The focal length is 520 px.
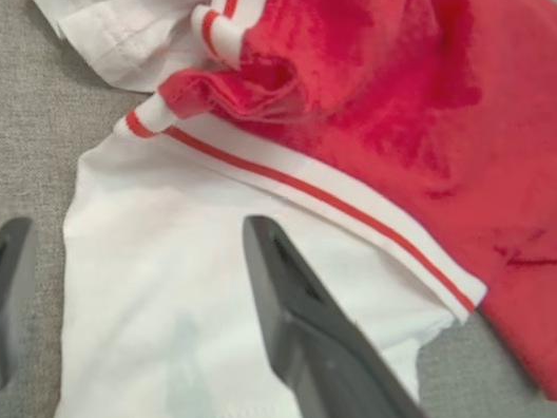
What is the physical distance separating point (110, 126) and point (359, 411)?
0.430 ft

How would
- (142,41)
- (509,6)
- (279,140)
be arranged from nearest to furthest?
(142,41) → (279,140) → (509,6)

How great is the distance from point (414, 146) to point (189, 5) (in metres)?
0.093

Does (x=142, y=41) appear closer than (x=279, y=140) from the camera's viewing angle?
Yes

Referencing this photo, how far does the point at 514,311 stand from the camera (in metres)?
0.211

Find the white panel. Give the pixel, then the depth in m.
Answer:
[164, 320], 0.149 m

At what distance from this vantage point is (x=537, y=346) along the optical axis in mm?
208

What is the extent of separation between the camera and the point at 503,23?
0.688ft

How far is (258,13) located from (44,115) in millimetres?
76

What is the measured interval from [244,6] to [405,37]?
0.225 feet

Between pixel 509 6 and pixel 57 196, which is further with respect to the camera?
pixel 509 6

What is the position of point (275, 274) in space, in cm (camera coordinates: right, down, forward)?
(-0.1, 1.1, 8.8)

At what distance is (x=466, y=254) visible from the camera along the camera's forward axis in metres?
0.195

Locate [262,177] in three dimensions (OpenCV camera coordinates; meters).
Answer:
(-0.006, -0.010, 0.178)

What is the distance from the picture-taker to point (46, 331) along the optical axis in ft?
0.448

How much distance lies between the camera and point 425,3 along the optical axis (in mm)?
197

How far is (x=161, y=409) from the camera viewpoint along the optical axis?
0.466 ft

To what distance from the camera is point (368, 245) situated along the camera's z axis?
7.25 inches
